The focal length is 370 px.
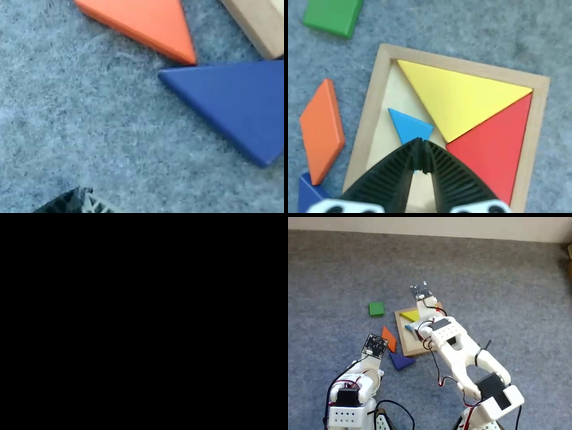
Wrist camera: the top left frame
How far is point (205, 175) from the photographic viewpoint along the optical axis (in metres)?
0.132

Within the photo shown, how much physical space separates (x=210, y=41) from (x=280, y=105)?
0.111 feet

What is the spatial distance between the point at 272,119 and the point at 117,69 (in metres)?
0.056

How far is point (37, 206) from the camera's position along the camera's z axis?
0.133 metres

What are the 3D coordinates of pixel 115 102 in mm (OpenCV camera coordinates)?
(-10, -2, 138)

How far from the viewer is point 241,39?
140mm

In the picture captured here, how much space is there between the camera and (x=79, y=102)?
139mm

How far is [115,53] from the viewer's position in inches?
5.54

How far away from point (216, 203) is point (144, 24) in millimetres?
67

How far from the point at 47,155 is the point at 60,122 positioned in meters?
0.014

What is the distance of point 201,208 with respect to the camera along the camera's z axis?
0.426 ft

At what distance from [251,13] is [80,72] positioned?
62 millimetres

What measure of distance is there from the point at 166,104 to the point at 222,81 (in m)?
0.021

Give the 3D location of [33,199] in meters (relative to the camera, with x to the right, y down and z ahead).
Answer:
(-0.041, 0.035, 0.133)

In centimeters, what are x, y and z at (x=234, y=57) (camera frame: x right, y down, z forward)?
(3.3, -1.7, 13.9)

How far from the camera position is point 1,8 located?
14.6 centimetres

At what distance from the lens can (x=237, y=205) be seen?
13.0cm

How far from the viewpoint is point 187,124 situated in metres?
0.135
